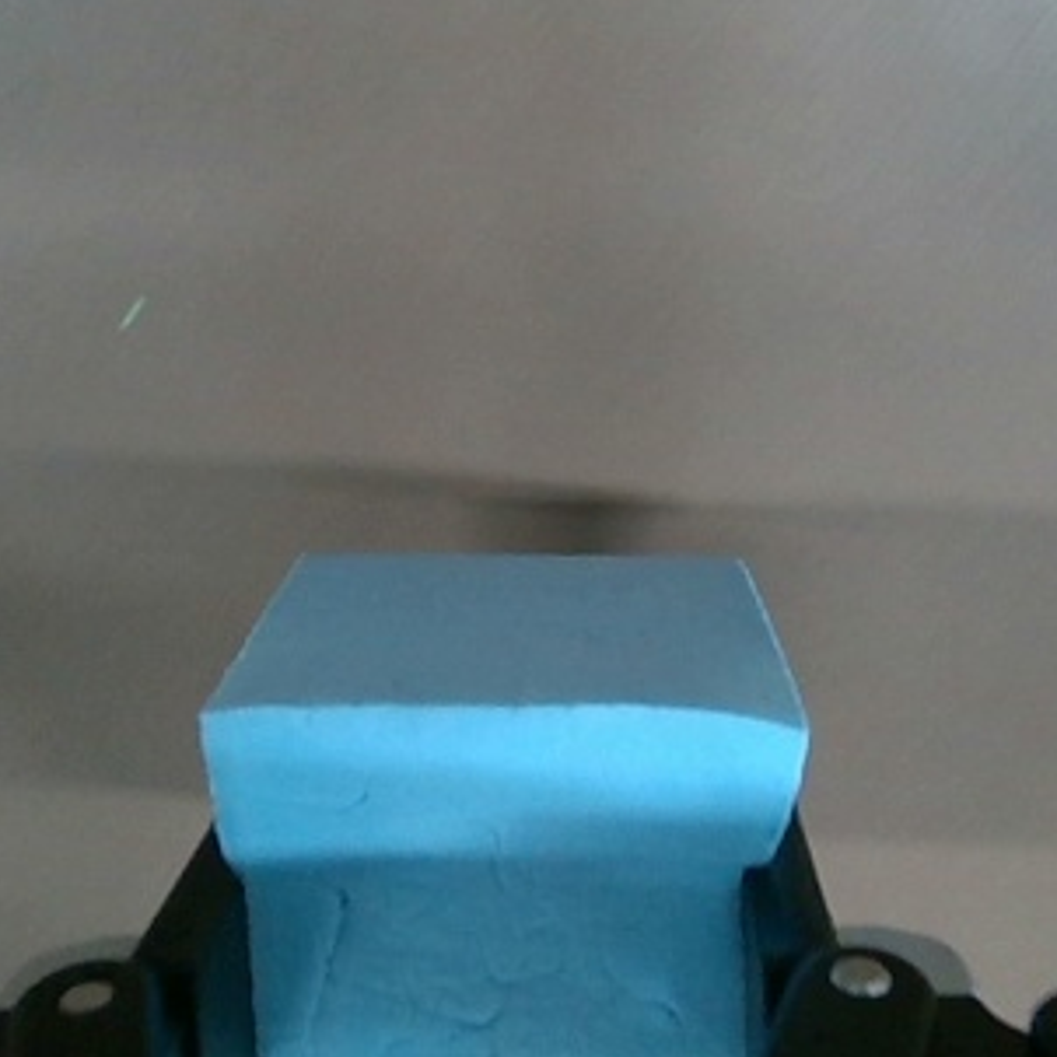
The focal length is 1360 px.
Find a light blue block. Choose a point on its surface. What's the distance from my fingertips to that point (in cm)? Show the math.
Where the fingertips would meet: pixel (507, 855), depth ≈ 16.4 cm
Light blue block: pixel (505, 775), depth ≈ 13.2 cm
Ahead = object depth - fingertip depth = 13.2 - 16.4 = -3.2 cm
Right of the fingertips ≈ 0.2 cm
Down from the fingertips ≈ -2.0 cm
Distance = √(ahead² + right² + down²) = √((-3.2)² + 0.2² + (-2.0)²) = 3.8 cm
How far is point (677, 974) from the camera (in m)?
0.134
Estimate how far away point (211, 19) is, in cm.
20.6
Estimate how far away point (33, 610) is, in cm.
23.0
